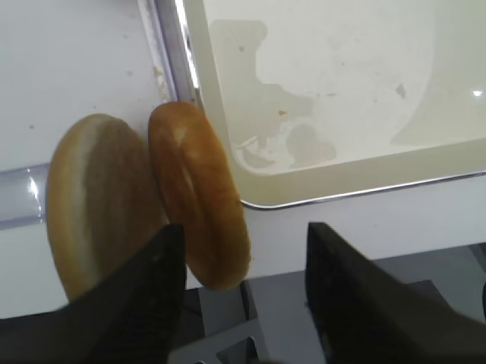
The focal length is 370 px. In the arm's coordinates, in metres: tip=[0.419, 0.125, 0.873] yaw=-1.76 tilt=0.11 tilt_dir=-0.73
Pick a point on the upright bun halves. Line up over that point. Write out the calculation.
Upright bun halves: at (199, 193)
Going straight down, the gripper lands at: (243, 228)
Gap right in the image ~ -0.017 m
Gap up in the image ~ 0.012 m
Image right, in the arm's axes = (cos(yaw), sin(yaw)) = (cos(-1.76), sin(-1.76)) = (-0.188, -0.982)
Image up, in the arm's axes = (-sin(yaw), cos(yaw)) = (0.982, -0.188)
Move = gap right * image right + gap up * image up = -0.017 * (-0.188, -0.982) + 0.012 * (0.982, -0.188) = (0.015, 0.014) m
New position = tip + move = (0.419, 0.125) + (0.015, 0.014) = (0.434, 0.139) m
Distance to move = sqrt(0.015**2 + 0.014**2) = 0.021 m
Lined up already (within 0.02 m)? 0.021 >= 0.02, so no
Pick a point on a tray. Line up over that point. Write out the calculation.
Tray: at (334, 186)
Going straight down, the gripper lands at: (243, 228)
Gap right in the image ~ 0.053 m
Gap up in the image ~ -0.007 m, ignoring height (the point only appears above the landing spot because of the viewpoint)
Image right, in the arm's axes = (cos(yaw), sin(yaw)) = (cos(-1.76), sin(-1.76)) = (-0.188, -0.982)
Image up, in the arm's axes = (-sin(yaw), cos(yaw)) = (0.982, -0.188)
Move = gap right * image right + gap up * image up = 0.053 * (-0.188, -0.982) + (-0.007) * (0.982, -0.188) = (-0.017, -0.051) m
New position = tip + move = (0.419, 0.125) + (-0.017, -0.051) = (0.402, 0.074) m
Distance to move = sqrt((-0.017)**2 + (-0.051)**2) = 0.054 m
Lined up already (within 0.02 m)? 0.054 >= 0.02, so no
